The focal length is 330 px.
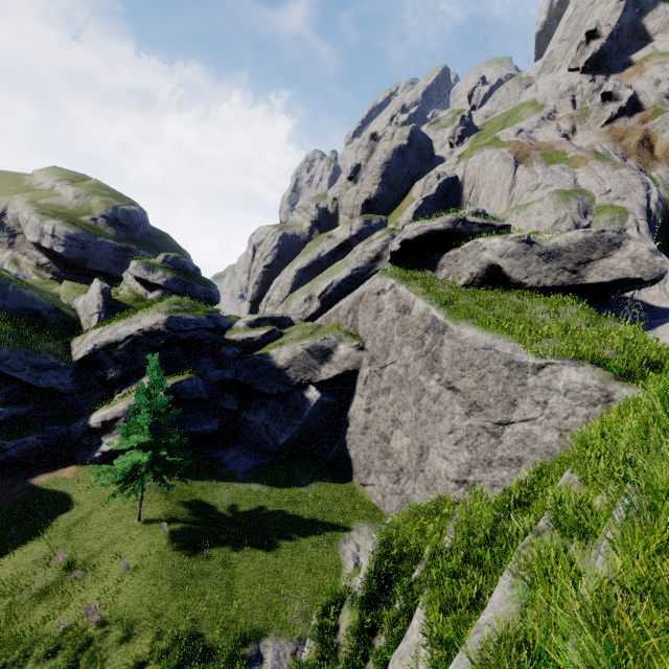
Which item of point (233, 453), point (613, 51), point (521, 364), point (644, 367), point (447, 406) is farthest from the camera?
point (613, 51)

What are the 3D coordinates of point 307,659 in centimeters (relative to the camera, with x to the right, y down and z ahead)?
(-105, 1283, 1323)

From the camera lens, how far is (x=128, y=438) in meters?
19.5

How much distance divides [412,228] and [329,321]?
12.8 metres

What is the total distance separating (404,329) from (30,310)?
3042 centimetres

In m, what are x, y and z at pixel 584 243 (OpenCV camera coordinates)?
(18.11, -6.62, 24.20)

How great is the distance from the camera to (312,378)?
30.8 metres

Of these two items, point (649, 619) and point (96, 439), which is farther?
point (96, 439)

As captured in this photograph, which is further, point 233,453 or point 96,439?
point 233,453

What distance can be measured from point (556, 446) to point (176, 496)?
23.9 m

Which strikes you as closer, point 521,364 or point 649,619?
point 649,619

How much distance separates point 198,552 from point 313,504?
8813 mm

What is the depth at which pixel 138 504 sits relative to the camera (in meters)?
22.3

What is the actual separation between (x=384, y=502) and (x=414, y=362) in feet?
36.9

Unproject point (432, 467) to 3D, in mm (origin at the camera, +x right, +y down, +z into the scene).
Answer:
(6168, 8411, 21109)

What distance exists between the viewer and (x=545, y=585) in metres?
5.61

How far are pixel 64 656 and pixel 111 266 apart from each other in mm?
45750

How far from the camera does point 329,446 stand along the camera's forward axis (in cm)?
3278

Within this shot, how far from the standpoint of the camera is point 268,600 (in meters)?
17.4

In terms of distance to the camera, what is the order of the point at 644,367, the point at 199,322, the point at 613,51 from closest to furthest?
1. the point at 644,367
2. the point at 199,322
3. the point at 613,51

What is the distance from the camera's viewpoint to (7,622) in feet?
53.5

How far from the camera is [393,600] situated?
14.2 m

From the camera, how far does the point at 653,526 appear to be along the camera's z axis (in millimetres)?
4258
